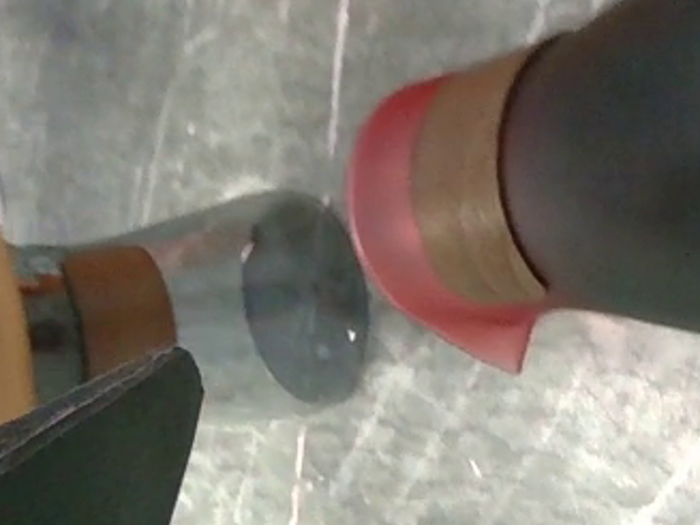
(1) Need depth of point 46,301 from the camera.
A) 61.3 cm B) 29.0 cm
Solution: B
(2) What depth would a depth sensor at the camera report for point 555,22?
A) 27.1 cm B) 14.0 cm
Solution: A
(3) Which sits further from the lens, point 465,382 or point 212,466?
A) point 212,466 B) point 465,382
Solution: A
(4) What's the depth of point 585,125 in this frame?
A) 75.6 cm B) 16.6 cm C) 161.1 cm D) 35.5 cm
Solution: B
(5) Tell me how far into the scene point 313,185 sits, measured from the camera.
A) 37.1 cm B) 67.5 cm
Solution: A
